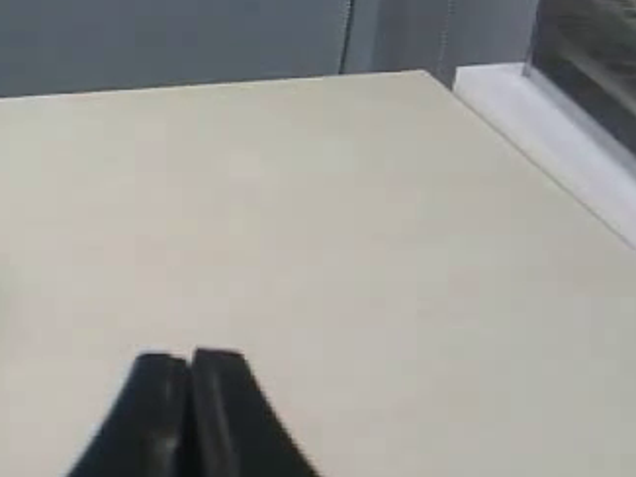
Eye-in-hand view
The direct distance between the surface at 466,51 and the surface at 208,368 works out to 37.0 in.
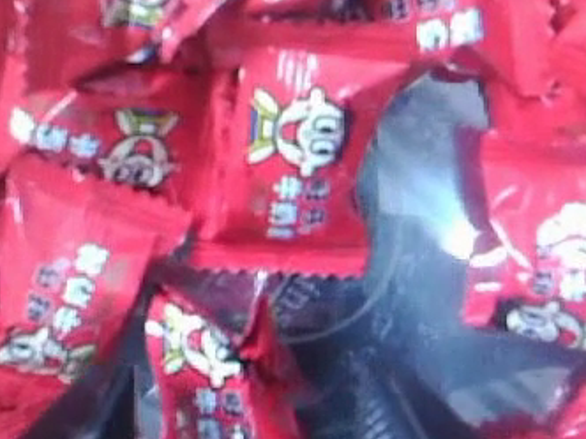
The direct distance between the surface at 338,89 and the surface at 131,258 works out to 1.7 in.
